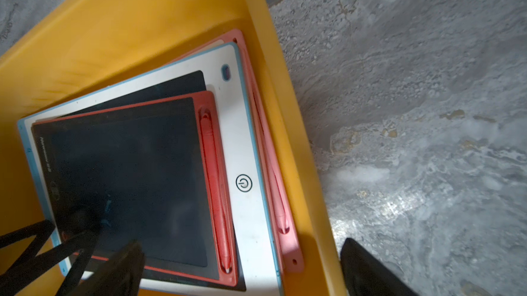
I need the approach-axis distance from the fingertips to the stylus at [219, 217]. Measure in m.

0.039 m

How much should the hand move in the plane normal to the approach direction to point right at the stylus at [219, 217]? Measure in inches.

left by 0.7 in, down by 0.8 in

